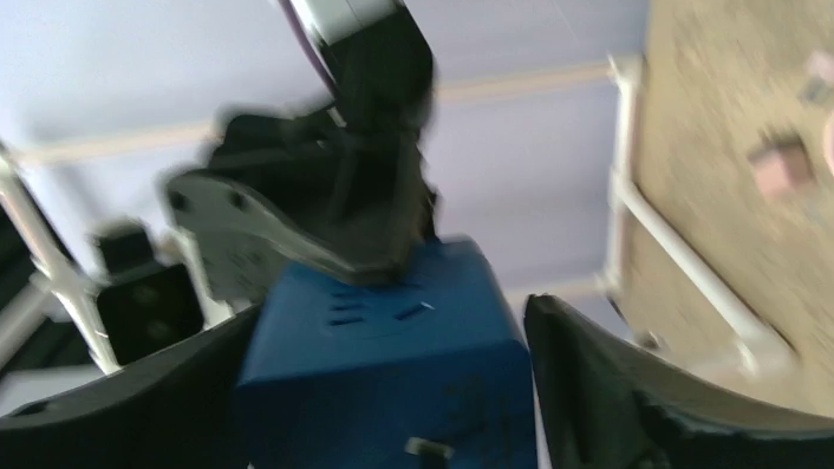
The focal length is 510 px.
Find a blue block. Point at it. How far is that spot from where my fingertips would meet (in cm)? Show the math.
Where the fingertips would meet: pixel (409, 307), depth ≈ 14.8 cm
Blue block: pixel (385, 366), depth ≈ 9.5 cm
Ahead = object depth − fingertip depth = 9.5 − 14.8 = -5.3 cm
Right of the fingertips ≈ -0.2 cm
Down from the fingertips ≈ 0.3 cm
Straight-line distance = √(ahead² + right² + down²) = √((-5.3)² + (-0.2)² + 0.3²) = 5.3 cm
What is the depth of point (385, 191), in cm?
17.2
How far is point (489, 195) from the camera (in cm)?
86.0
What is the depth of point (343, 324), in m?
0.11
